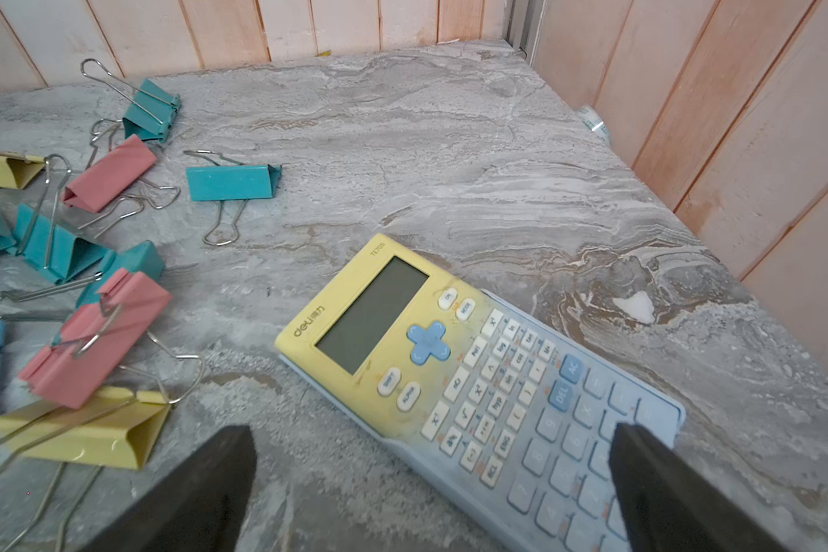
Is the yellow-and-blue calculator seen at (498, 408) rightward of where the gripper currently is? Yep
Estimate the straight-line distance from the gripper tips to the blue binder clip seen at (151, 111). Measure in centimeters. A rough figure will do. Say it as you would aloud. Thirty-two centimetres
Report the distance the pink clip seen at (66, 371) lies ahead of the fingertips along the gripper's heading. Measure in centimeters. A rough figure will do. Say it as you would aloud. Five centimetres
